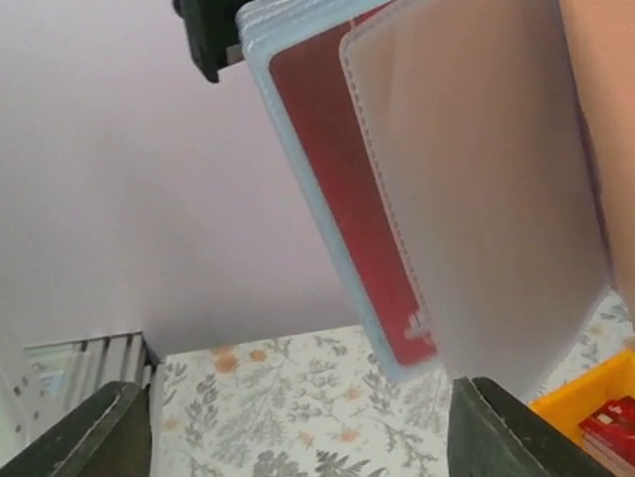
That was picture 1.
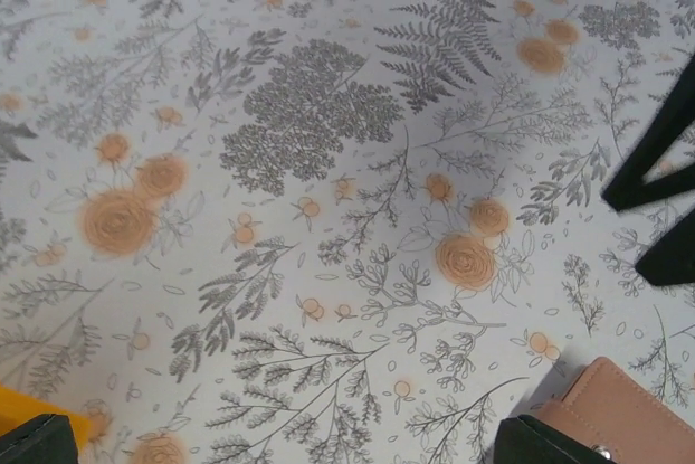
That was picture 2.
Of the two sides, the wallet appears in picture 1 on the right.
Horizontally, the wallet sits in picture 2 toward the right.
